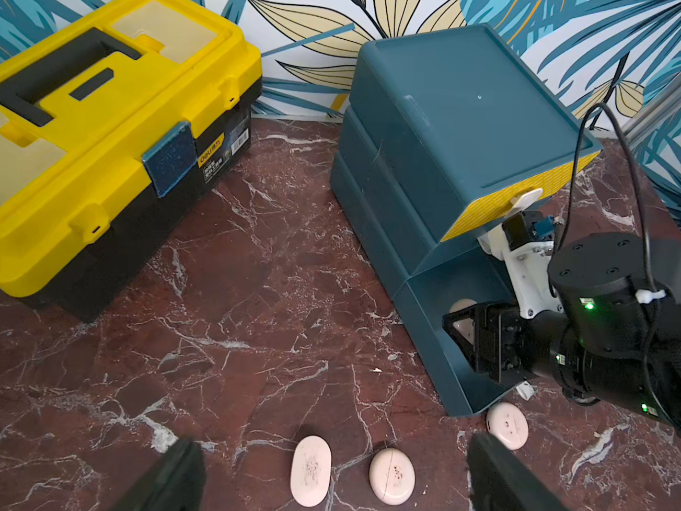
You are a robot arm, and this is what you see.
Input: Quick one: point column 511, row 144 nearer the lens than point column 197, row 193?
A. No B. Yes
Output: B
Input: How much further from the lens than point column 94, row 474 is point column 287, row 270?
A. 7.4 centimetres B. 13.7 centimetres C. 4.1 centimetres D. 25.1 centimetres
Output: B
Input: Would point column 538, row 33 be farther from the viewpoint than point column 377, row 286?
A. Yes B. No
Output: A
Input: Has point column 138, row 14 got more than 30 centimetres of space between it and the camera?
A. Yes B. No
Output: A
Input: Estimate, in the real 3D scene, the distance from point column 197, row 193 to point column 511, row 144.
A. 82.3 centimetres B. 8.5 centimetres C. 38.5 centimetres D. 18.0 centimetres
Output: C
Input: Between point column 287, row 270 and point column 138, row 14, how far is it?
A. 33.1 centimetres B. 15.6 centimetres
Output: A
